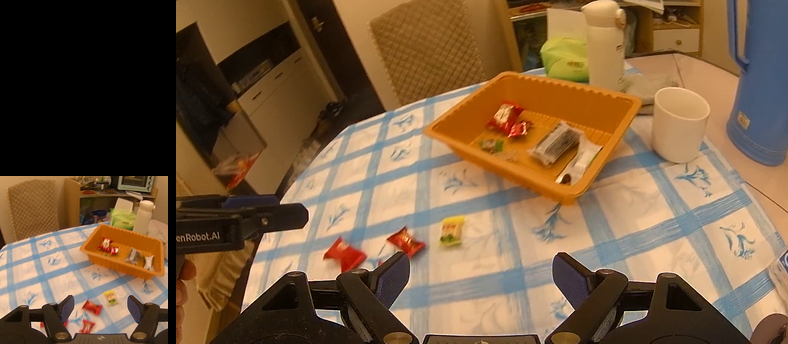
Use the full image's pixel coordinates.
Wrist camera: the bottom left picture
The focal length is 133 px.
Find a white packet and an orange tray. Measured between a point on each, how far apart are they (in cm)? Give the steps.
White packet: at (148, 262), depth: about 45.6 cm
Orange tray: at (122, 266), depth: about 40.9 cm
Offset across the image: about 10.5 cm
Depth offset = 45.6 - 40.9 = 4.7 cm
Distance = sqrt(offset across the image^2 + depth offset^2) = sqrt(10.5^2 + 4.7^2) = 11.5 cm
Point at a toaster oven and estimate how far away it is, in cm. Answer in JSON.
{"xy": [135, 177], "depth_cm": 110.1}
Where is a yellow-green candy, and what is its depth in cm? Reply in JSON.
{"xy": [110, 297], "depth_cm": 35.8}
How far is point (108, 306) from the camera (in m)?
0.346
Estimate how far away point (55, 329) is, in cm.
6.4
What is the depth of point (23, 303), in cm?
31.8
